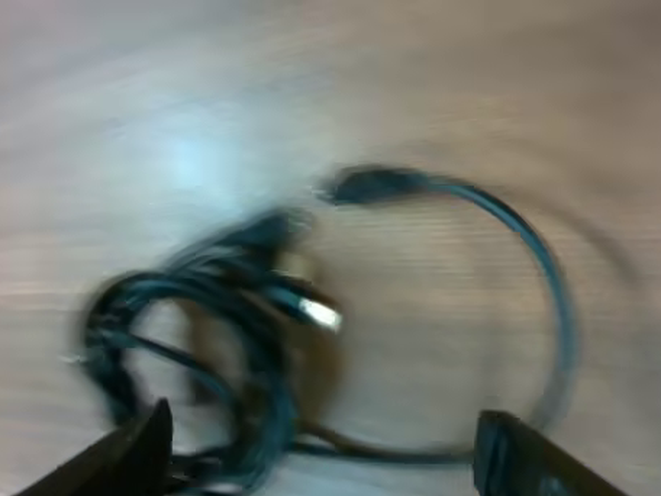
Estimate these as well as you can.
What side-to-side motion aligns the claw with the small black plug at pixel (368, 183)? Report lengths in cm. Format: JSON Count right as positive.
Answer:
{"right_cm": 1.7}
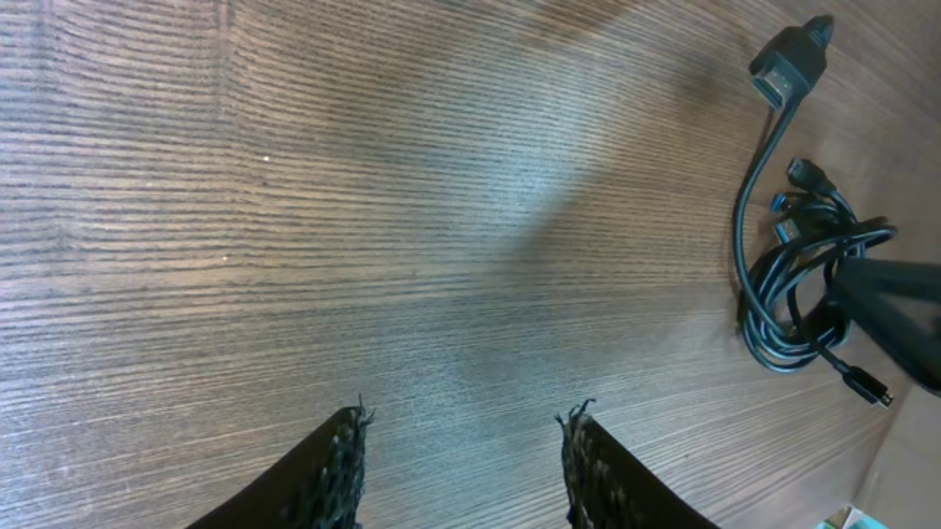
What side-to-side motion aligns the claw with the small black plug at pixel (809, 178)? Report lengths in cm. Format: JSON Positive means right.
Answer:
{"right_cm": 22.2}
